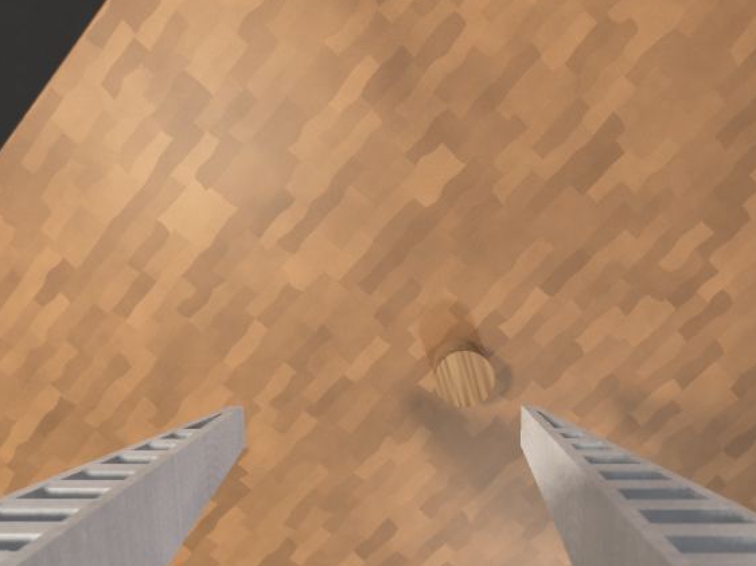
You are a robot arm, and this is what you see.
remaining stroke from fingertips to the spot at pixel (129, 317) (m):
0.095
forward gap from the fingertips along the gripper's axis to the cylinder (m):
0.075
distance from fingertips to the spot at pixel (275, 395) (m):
0.121
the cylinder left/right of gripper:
right
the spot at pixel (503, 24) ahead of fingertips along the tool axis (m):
0.086
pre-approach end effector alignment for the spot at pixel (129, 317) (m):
left: 0.143, then up: 0.018
